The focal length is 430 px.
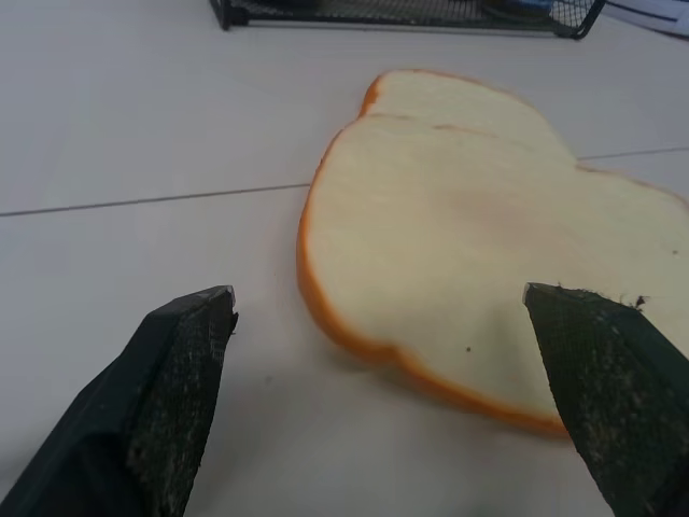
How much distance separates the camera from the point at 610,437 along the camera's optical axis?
0.070m

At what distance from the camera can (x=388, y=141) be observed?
0.156 metres

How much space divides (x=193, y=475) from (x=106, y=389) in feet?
0.084

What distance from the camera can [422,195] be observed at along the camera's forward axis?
0.141 metres

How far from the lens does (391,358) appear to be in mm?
104

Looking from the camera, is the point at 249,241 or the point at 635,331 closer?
the point at 635,331

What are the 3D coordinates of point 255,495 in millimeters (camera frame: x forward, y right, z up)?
(91, -19, -49)

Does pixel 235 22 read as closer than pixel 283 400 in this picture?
No

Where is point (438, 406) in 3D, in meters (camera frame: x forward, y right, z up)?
(0.113, 0.025, -0.038)

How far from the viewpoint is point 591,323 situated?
2.96 inches

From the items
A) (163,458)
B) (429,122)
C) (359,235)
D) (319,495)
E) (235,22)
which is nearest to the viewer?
(163,458)

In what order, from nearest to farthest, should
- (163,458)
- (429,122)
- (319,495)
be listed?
(163,458)
(319,495)
(429,122)

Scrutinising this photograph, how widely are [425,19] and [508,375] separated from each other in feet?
0.984

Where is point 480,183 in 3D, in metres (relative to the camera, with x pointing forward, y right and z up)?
(0.154, 0.049, 0.029)

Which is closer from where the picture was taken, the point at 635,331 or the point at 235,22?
the point at 635,331

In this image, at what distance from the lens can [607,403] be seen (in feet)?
0.232

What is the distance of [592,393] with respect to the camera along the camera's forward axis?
75 mm

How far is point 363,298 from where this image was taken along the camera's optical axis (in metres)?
0.108

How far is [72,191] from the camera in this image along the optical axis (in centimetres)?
14.2

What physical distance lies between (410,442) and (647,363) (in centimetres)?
6.0

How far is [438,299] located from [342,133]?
7.5 centimetres

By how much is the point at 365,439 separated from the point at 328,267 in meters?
0.044

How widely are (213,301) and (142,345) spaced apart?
22 mm
